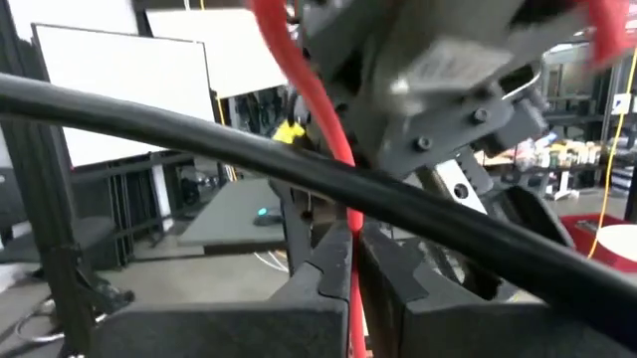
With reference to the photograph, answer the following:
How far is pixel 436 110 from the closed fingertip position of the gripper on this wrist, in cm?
5.6

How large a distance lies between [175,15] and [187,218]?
1957mm

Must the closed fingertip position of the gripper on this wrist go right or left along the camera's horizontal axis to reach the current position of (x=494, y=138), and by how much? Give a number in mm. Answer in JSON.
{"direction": "right", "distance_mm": 77}

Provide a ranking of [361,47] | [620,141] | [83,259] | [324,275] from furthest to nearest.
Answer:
[620,141], [83,259], [361,47], [324,275]

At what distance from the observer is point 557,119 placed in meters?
3.452

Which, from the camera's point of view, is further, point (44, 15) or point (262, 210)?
point (44, 15)

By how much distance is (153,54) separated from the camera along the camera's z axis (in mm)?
2564

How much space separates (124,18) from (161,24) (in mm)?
297

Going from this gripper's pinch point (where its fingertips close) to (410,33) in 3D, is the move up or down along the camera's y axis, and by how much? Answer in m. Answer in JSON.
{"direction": "up", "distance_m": 0.060}

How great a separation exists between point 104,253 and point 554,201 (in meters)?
4.255

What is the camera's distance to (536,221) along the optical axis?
130 mm

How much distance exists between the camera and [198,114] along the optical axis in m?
2.939

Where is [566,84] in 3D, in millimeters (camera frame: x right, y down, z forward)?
(2664, -1052, 3501)

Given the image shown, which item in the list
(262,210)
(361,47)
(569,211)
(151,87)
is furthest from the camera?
(569,211)

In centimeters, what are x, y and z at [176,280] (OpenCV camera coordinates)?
(-110.1, 75.5, 237.4)

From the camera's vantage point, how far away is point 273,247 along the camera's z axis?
85.3cm

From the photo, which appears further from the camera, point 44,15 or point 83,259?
point 44,15

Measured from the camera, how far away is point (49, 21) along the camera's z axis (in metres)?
2.220

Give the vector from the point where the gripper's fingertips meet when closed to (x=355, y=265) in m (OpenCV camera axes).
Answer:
(-0.002, 0.006, -0.018)

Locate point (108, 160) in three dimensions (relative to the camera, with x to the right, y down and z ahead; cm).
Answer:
(-159.9, -14.0, 235.9)

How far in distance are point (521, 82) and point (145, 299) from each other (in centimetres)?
254.8

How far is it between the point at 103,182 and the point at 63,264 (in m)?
2.291

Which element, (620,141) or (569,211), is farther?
(569,211)

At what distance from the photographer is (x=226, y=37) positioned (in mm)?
3064

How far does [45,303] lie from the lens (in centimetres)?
203.4

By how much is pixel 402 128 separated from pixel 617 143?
9.175 feet

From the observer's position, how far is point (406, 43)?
93mm
